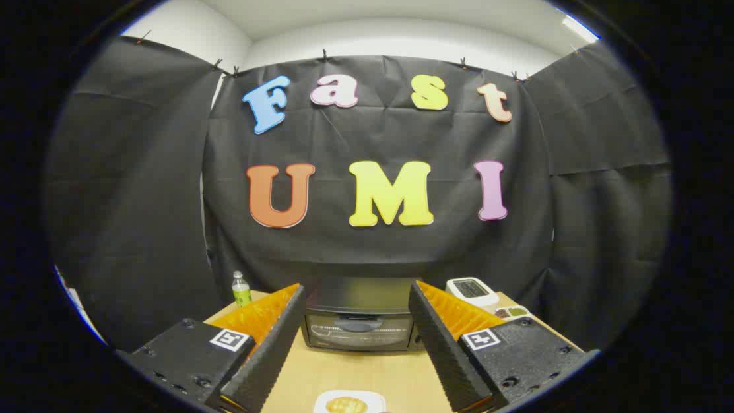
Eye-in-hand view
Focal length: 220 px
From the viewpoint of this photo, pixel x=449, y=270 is 85.0 cm away.
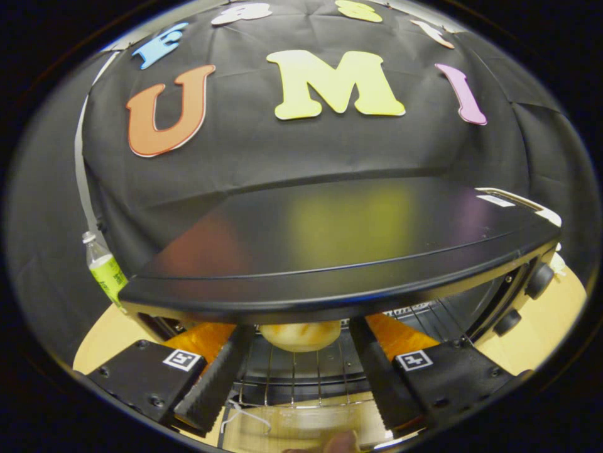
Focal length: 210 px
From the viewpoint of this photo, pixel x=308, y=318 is 6.9 cm away.
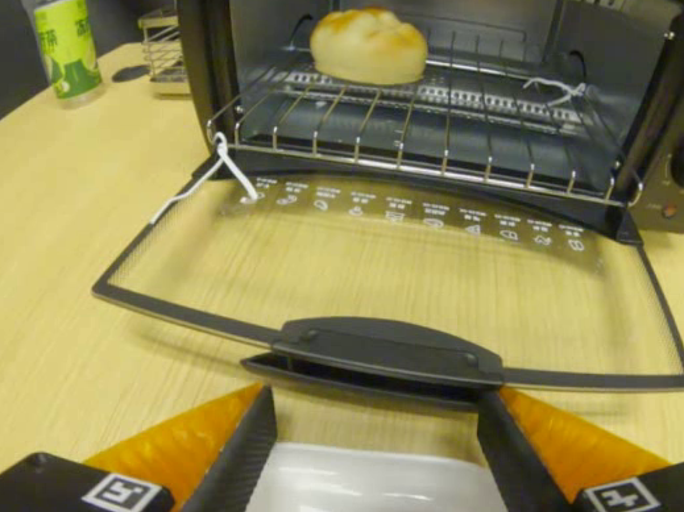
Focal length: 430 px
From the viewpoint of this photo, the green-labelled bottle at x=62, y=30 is 31.3 cm away.
